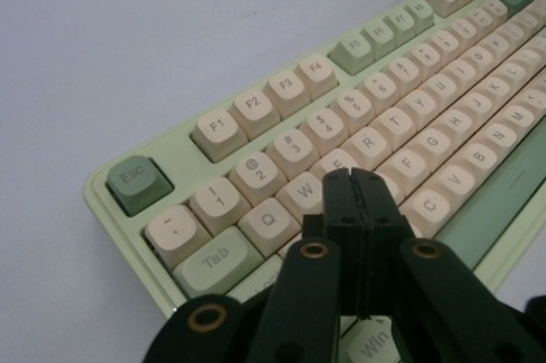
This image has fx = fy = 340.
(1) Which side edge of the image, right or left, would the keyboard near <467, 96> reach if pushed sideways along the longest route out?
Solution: left
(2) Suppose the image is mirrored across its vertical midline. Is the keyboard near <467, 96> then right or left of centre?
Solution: left
